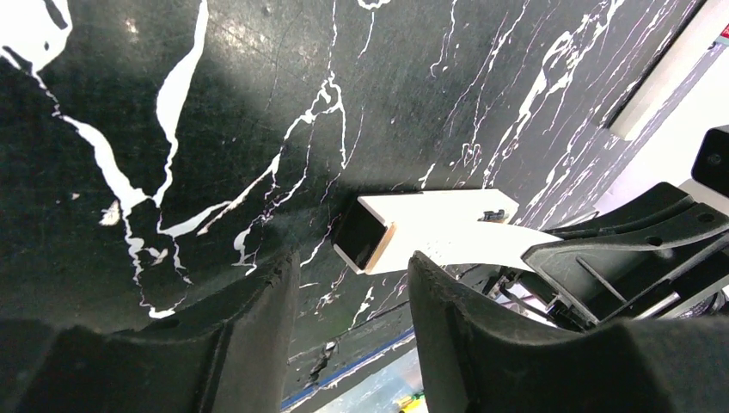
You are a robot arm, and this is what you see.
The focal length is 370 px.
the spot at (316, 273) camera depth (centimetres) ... 18.4
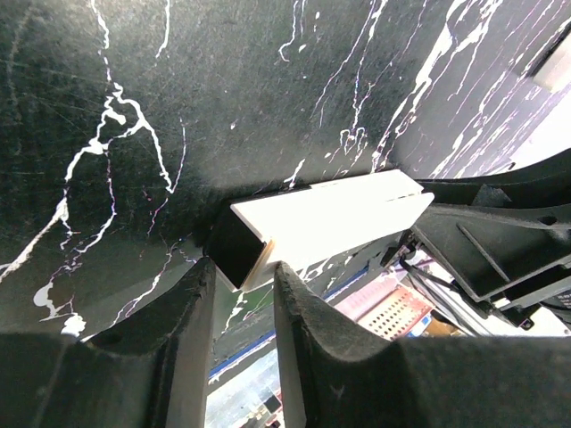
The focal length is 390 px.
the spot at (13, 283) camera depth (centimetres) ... 9.3
